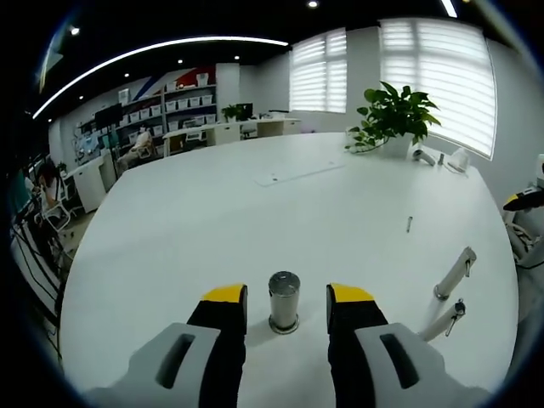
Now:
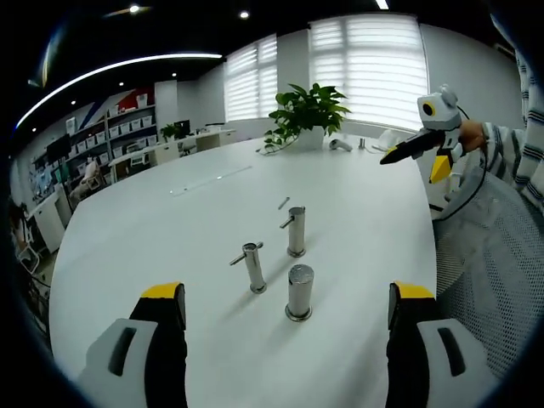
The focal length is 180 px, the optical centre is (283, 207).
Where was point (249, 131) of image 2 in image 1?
[314, 123]
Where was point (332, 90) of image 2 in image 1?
[424, 97]
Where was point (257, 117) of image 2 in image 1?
[324, 110]
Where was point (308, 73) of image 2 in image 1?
[380, 73]
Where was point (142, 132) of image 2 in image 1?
[200, 109]
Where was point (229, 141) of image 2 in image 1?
[294, 131]
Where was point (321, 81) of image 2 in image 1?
[392, 83]
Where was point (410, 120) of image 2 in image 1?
[479, 140]
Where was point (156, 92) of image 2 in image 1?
[218, 72]
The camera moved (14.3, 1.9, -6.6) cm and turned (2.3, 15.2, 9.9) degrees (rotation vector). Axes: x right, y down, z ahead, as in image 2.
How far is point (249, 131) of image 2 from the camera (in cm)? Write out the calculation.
In image 1: (314, 123)
Lens distortion: too large to triangulate
Depth ≈ 352.1 cm
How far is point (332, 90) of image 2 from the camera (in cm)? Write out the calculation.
In image 1: (424, 97)
Lens distortion: too large to triangulate
Depth ≈ 71.9 cm
